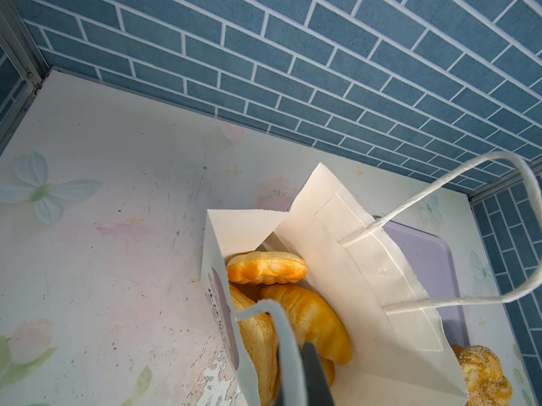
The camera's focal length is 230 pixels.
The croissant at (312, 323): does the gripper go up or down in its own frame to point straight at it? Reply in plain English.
In the end effector's frame, pointing straight at the croissant at (312, 323) requires the gripper to move down.
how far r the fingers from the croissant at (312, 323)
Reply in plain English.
The croissant at (312, 323) sits 14.0 centimeters from the gripper's fingertips.
